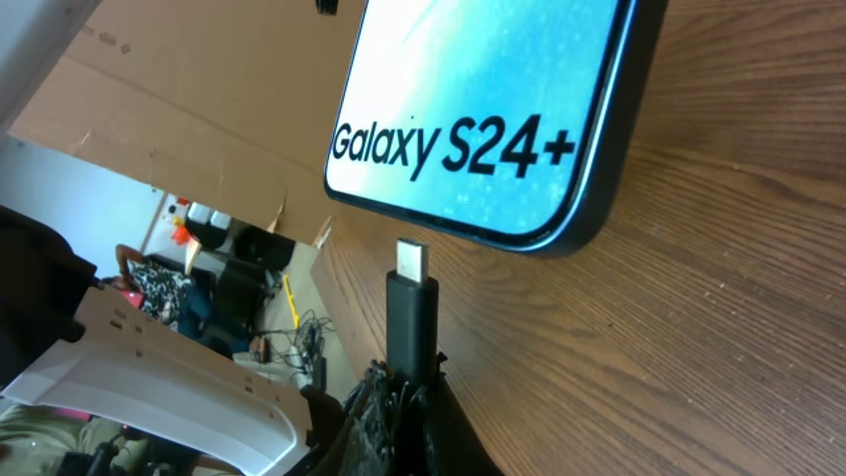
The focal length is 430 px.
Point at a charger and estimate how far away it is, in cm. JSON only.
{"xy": [411, 311], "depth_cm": 8.5}
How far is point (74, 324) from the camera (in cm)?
24.0
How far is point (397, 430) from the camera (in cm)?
6.6
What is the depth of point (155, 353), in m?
0.279
